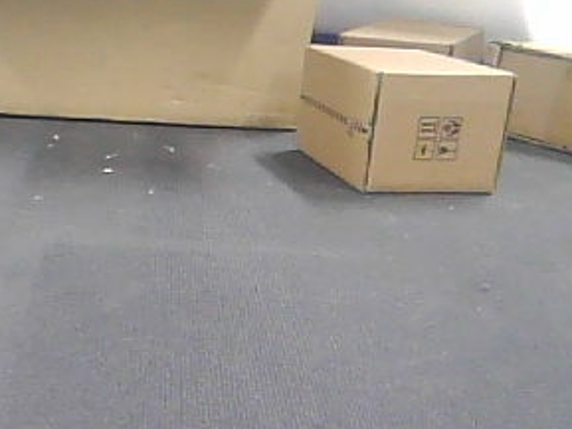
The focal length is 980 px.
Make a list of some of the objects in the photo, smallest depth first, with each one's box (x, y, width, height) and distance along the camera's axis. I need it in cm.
small brown cardboard box: [299, 45, 216, 149], 73.8 cm
small brown cardboard box: [340, 20, 145, 43], 97.1 cm

